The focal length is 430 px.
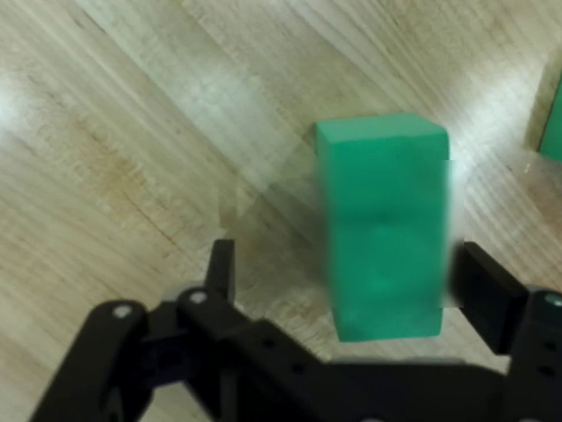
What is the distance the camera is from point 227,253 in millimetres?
142

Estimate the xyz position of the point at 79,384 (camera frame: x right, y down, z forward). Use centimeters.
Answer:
(-3.9, 3.4, 8.3)

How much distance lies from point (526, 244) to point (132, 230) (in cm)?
16.8

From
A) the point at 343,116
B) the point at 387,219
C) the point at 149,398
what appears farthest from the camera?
the point at 343,116

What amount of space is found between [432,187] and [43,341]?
0.18m

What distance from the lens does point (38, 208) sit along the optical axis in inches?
6.74

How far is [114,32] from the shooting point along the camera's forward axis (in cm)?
15.0

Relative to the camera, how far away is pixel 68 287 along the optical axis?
0.606 ft

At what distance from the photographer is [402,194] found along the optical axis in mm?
140

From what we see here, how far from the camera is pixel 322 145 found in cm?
15.2

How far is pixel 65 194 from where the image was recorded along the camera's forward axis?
170 mm

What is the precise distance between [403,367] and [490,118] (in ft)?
0.38

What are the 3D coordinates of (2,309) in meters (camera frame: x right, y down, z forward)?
(-0.124, 0.044, 0.187)

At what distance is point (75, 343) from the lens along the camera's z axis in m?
0.09

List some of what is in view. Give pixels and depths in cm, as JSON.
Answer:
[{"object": "small green arch block", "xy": [388, 235], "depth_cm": 14.5}]

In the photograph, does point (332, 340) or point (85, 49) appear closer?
point (85, 49)

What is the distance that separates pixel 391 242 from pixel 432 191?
2.1 centimetres
